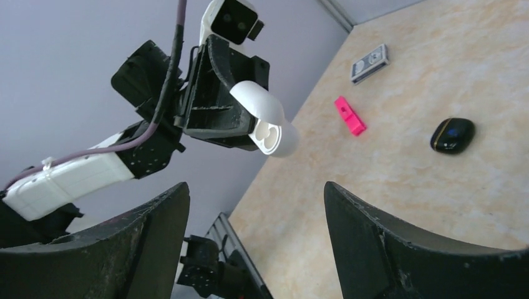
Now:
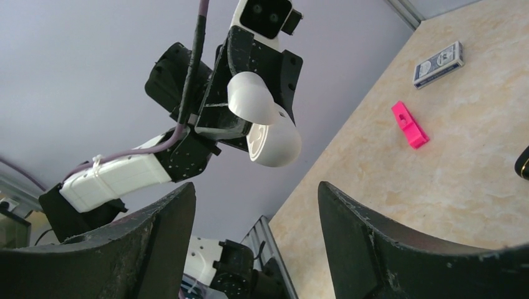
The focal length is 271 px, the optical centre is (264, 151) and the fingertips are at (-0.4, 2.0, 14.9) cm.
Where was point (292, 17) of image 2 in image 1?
[256, 26]
